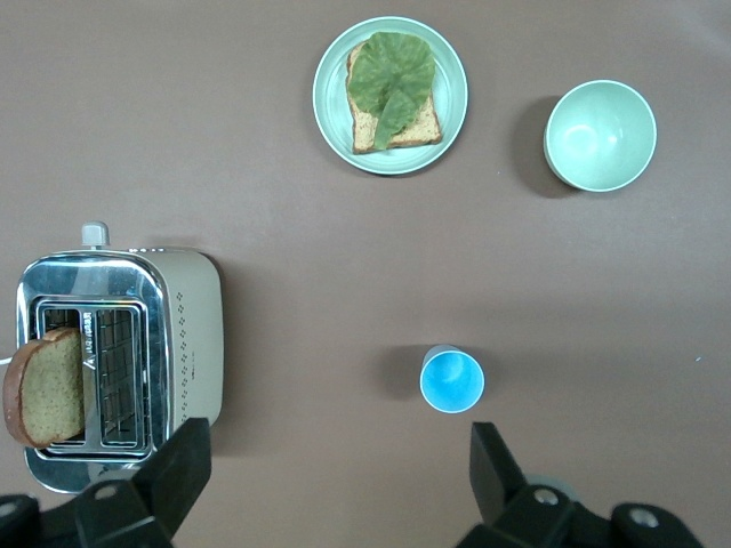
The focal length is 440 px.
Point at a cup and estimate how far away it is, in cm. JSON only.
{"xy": [452, 377], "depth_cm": 61.0}
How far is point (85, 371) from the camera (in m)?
0.44
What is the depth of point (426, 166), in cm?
59.9
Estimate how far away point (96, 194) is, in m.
0.60
